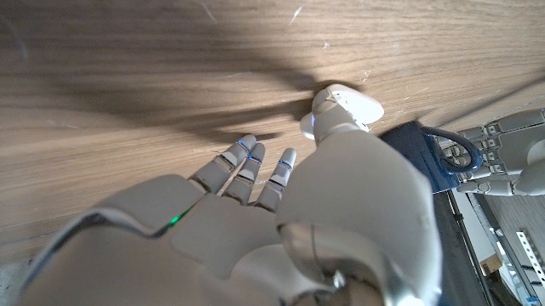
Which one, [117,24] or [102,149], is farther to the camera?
[102,149]

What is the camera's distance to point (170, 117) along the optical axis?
133 mm

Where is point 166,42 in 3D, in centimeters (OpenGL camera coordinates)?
(-5.0, 5.0, -8.7)

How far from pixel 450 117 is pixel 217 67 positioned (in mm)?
439

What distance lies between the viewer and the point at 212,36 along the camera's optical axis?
0.090 meters

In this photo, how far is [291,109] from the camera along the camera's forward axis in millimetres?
168

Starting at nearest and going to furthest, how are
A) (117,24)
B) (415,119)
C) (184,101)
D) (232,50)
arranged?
(117,24) → (232,50) → (184,101) → (415,119)

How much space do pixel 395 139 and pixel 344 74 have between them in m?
0.222

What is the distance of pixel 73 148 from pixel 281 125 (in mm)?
159

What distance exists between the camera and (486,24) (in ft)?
0.460

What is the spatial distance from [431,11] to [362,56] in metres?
0.041

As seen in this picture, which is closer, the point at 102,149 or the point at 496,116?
the point at 102,149

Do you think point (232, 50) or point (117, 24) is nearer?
point (117, 24)

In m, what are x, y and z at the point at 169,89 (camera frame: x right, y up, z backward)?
(-0.062, 0.038, -0.111)

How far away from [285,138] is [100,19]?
17.0 cm

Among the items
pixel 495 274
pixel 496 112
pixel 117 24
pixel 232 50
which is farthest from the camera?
pixel 495 274

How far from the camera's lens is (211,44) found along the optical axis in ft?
0.308

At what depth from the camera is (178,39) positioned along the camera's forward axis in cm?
8.7

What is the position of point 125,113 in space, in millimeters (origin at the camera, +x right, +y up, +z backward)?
(-93, 27, -118)

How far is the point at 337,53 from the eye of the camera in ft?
0.404

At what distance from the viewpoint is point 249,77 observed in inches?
4.74

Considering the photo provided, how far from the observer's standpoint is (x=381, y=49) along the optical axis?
5.20 inches

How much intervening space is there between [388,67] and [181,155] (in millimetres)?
197
